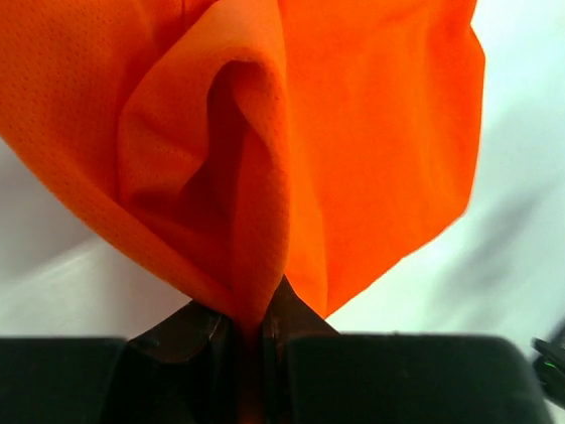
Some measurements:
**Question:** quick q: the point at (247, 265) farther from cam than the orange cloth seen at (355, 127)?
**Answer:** no

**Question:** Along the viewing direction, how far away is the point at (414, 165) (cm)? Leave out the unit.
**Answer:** 25

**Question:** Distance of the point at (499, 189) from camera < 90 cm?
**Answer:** yes

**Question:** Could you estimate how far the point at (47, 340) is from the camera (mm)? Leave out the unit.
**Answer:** 33

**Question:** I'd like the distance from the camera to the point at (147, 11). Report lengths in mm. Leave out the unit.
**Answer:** 136

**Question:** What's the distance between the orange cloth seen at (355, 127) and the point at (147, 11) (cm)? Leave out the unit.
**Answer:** 12

